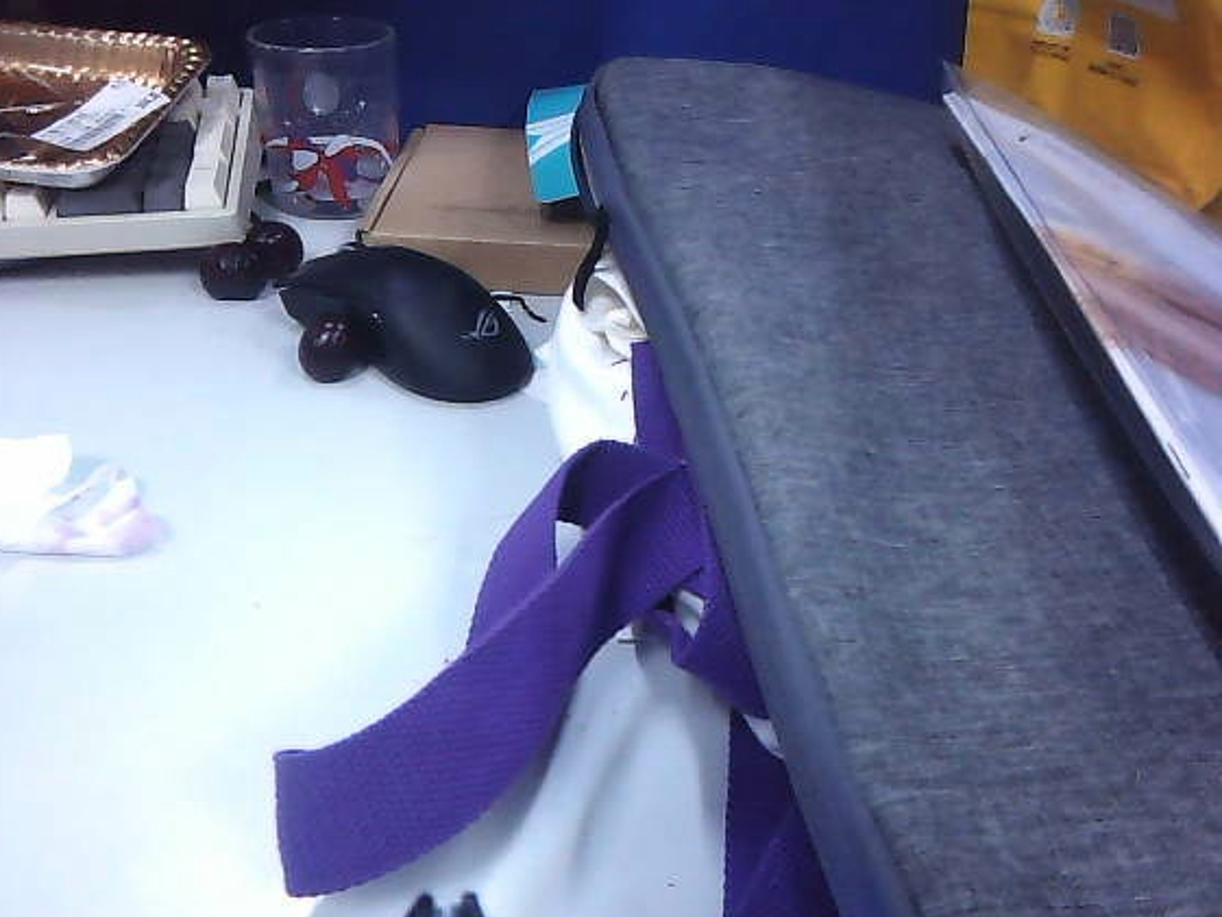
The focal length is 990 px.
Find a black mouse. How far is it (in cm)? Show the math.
Pixel: (445, 338)
Edge pixels: (381, 370), (447, 263)
Size in the image = sqrt((447 - 381)^2 + (370 - 263)^2) = 126 px
Real size ≈ 5.4 cm
Depth = focal length * real size / size in the image = 990 * 5.4 / 126 = 42.4 cm
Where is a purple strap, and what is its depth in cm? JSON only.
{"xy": [367, 800], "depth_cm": 20.4}
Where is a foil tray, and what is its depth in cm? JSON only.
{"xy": [42, 70], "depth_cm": 51.9}
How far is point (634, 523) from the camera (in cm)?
24.7
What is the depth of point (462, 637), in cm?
30.2
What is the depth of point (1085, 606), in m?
0.20
